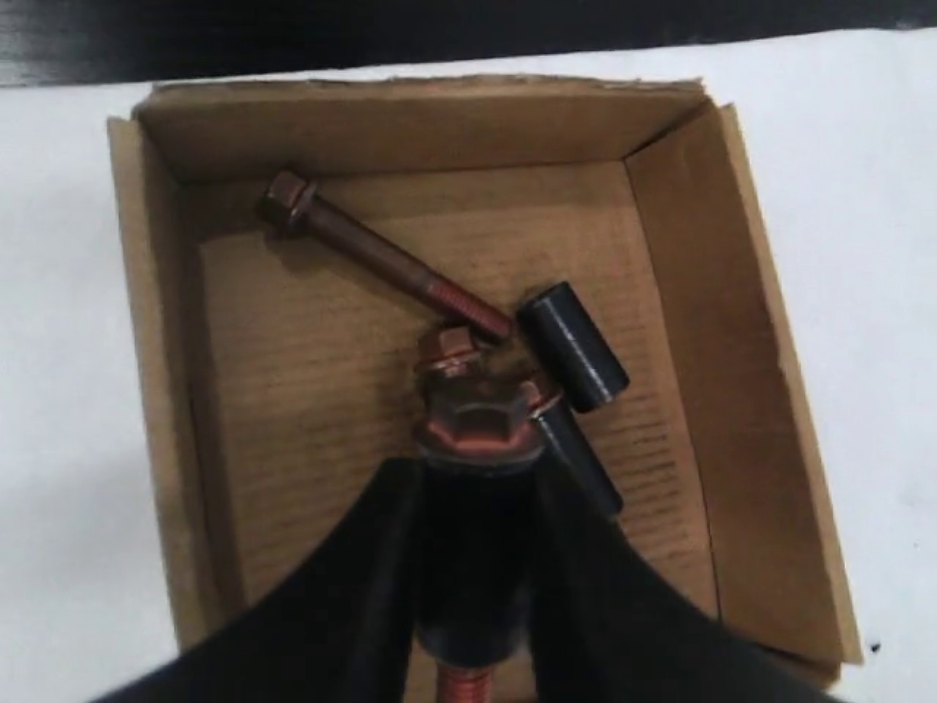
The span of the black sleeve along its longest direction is 3 centimeters.
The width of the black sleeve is 2 centimeters.
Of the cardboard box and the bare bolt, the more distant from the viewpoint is the bare bolt.
